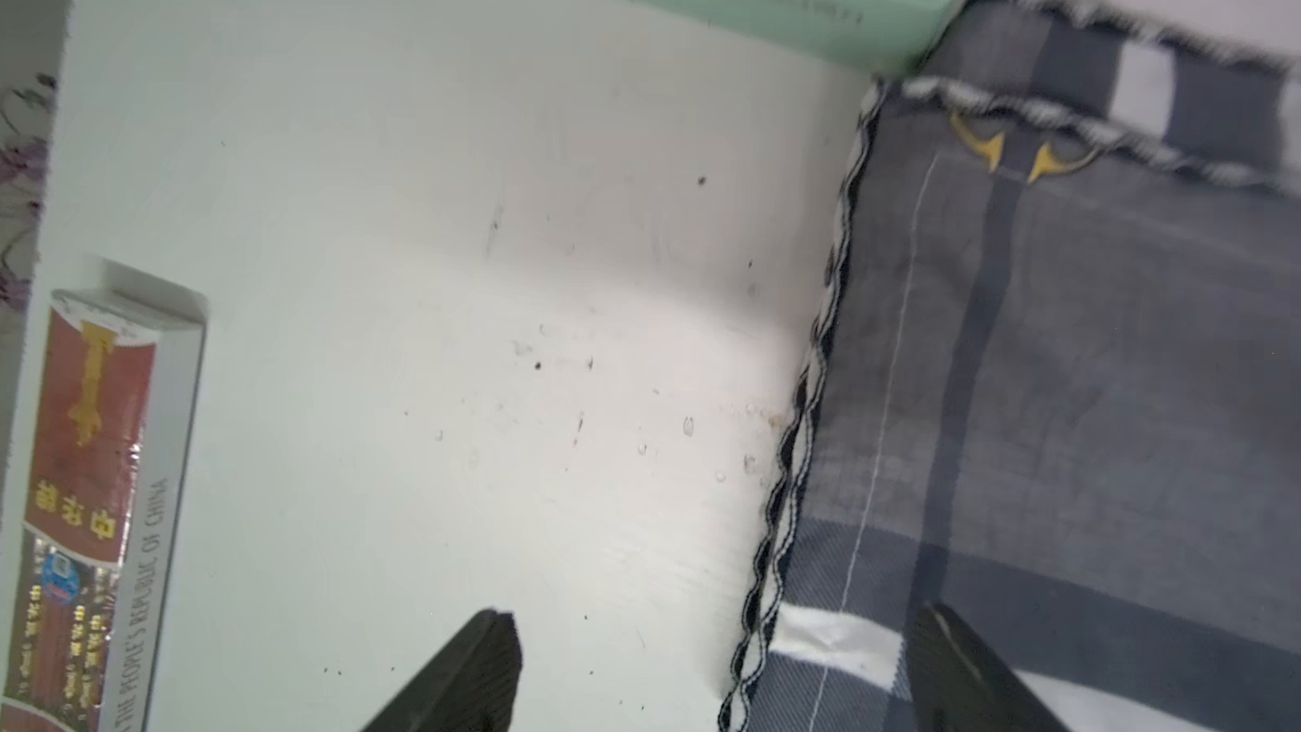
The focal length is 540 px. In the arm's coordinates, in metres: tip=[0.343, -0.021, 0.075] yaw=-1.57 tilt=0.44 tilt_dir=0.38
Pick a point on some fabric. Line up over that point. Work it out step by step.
Fabric: pixel (1144, 411)
Spot straight below the gripper: (760, 481)
Offset right in the picture ~ 0.106 m
Offset up in the picture ~ 0.025 m
Picture right, in the arm's axes = (cos(yaw), sin(yaw)) = (cos(-1.57), sin(-1.57)) = (0.001, -1.000)
Picture up, in the arm's axes = (-sin(yaw), cos(yaw)) = (1.000, 0.001)
Move = offset right * picture right + offset up * picture up = 0.106 * (0.001, -1.000) + 0.025 * (1.000, 0.001) = (0.025, -0.106) m
New position = tip + move = (0.343, -0.021) + (0.025, -0.106) = (0.368, -0.127) m
Length of the move = sqrt(0.025**2 + (-0.106)**2) = 0.109 m
Lined up before the move (within 0.02 m)? 0.109 >= 0.02, so no
